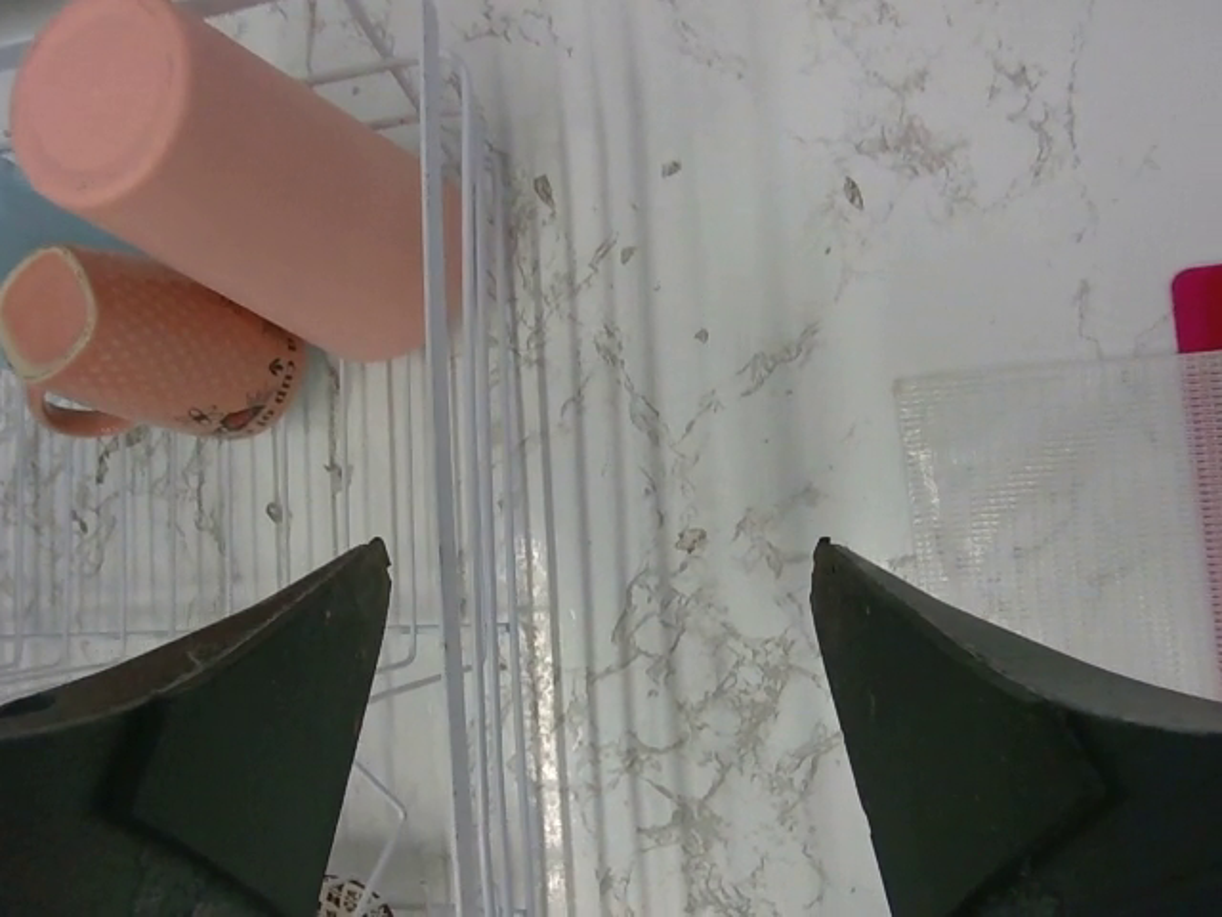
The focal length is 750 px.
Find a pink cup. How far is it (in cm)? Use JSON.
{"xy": [155, 128], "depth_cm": 18.1}
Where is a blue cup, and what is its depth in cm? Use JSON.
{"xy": [35, 224], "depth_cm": 27.9}
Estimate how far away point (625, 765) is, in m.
0.301
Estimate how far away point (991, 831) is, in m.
0.080
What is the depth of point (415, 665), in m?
0.324
